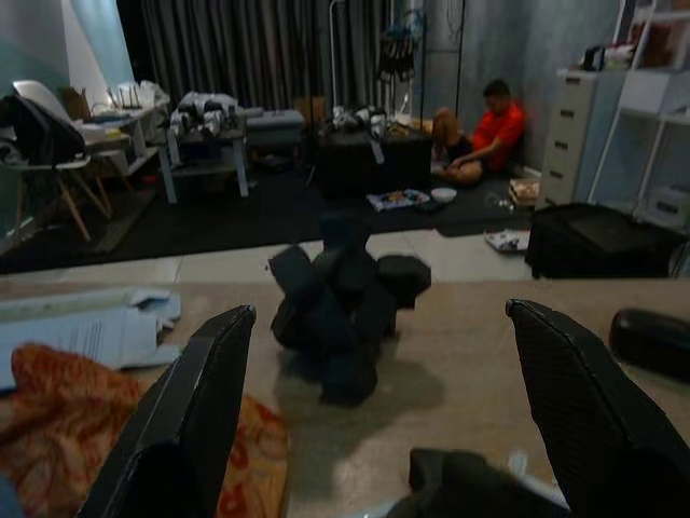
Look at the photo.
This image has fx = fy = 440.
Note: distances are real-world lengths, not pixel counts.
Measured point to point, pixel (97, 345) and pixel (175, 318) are 6 cm apart.
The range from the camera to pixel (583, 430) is 8 cm.
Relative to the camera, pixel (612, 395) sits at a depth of 7 cm.
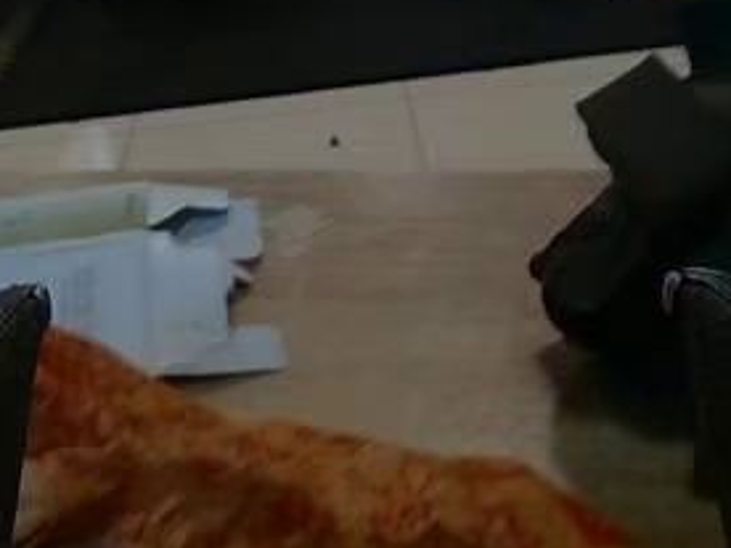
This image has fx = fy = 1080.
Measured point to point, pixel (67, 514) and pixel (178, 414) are 3 cm apart.
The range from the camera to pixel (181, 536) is 15 cm.
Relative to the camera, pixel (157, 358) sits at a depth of 28 cm.
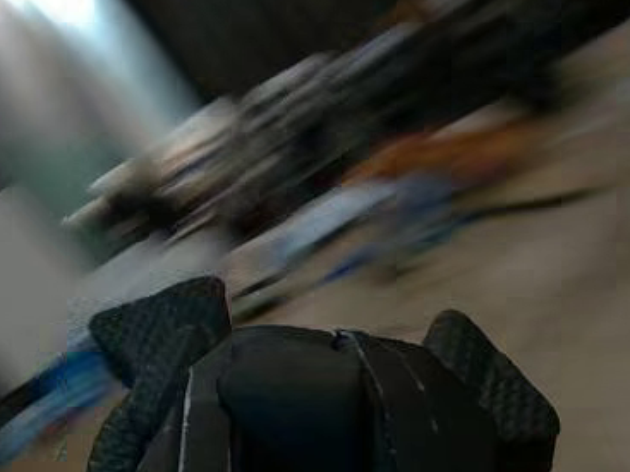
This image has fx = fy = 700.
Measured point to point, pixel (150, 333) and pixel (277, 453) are 5 cm apart.
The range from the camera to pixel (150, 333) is 12 cm.
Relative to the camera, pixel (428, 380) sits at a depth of 9 cm.
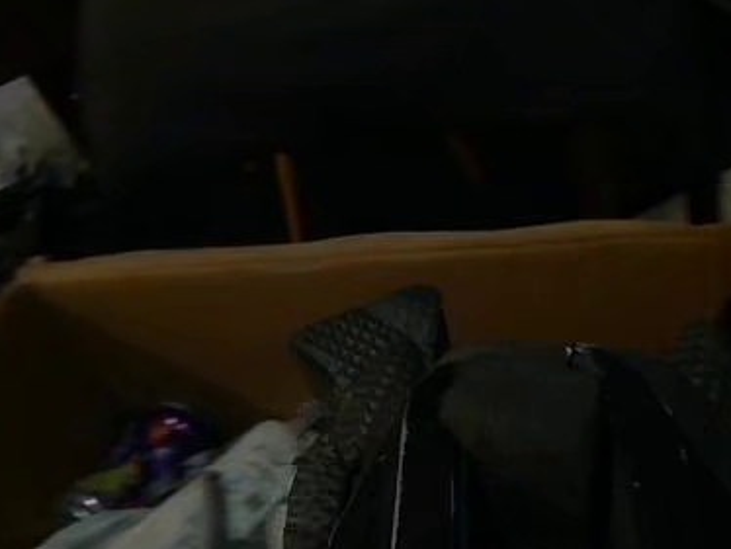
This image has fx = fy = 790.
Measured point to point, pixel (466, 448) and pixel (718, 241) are 30 cm apart.
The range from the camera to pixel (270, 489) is 37 cm.
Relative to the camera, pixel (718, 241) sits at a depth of 35 cm.
